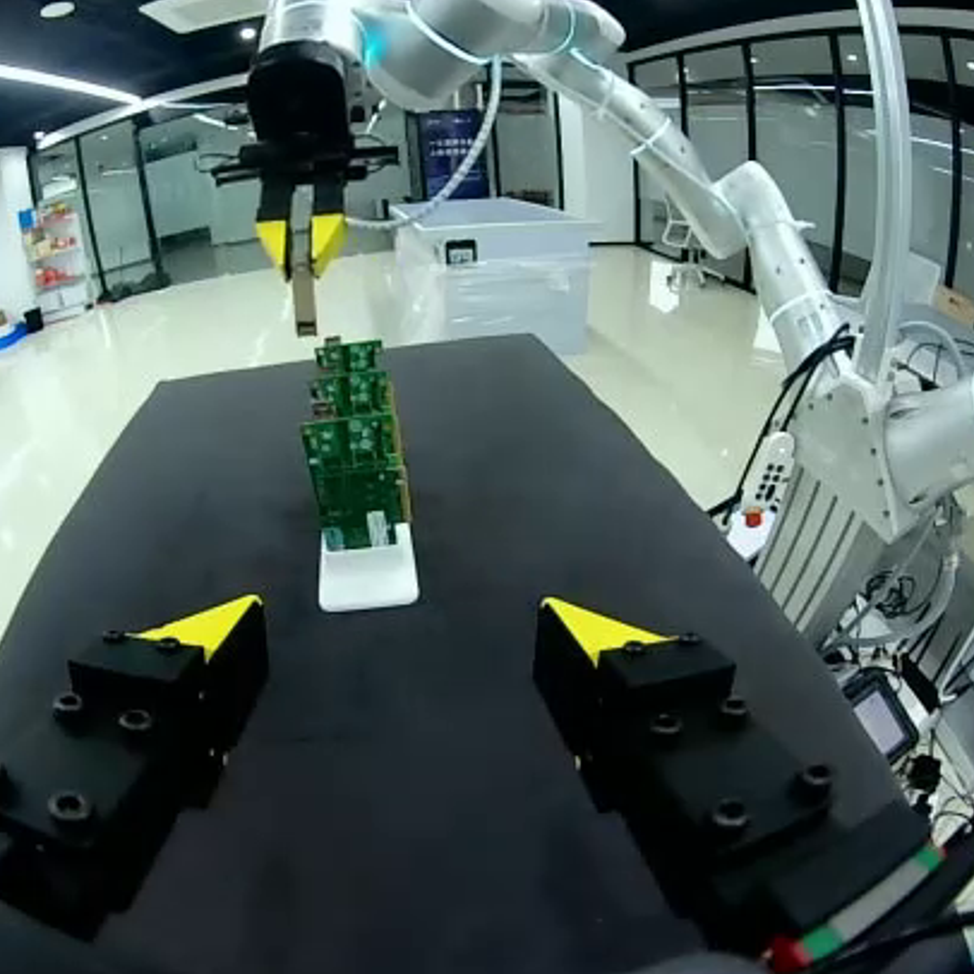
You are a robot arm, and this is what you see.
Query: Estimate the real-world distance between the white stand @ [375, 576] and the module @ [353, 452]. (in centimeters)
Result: 11.8 cm
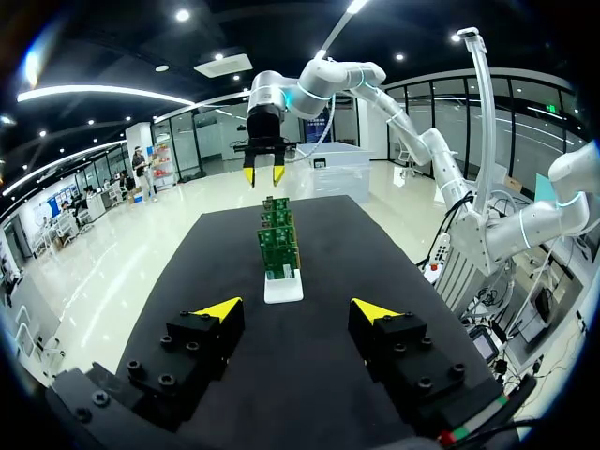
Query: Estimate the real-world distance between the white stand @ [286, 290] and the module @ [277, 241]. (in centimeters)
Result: 11.8 cm
